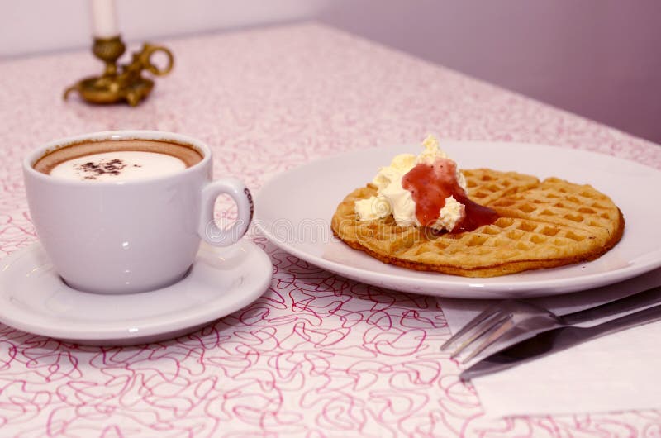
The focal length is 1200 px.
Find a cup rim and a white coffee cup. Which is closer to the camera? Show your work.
Cup rim: pixel (114, 136), depth ≈ 66.2 cm
White coffee cup: pixel (130, 220), depth ≈ 59.2 cm
Depths: 59.2 < 66.2
Closer: white coffee cup
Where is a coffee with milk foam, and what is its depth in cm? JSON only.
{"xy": [118, 159], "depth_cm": 63.8}
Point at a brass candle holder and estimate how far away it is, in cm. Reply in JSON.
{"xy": [121, 75], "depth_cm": 111.8}
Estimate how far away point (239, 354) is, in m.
0.59
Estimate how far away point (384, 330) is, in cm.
61.0
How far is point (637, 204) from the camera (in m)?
0.71
